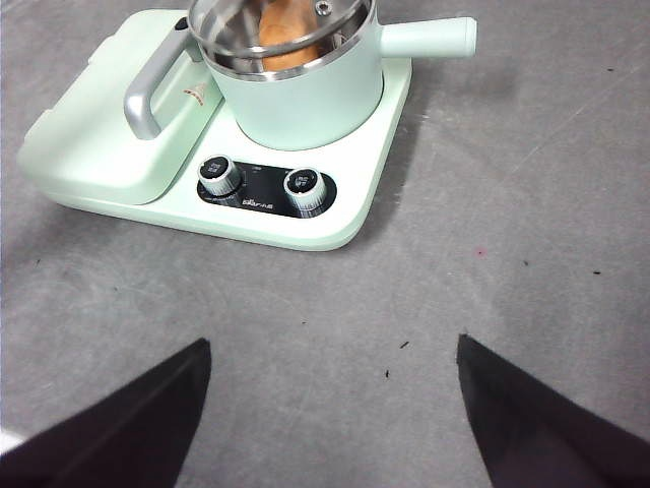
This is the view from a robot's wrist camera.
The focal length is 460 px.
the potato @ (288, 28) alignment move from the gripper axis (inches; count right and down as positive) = (-1.5, -3.9)
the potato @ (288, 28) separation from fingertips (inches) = 13.2
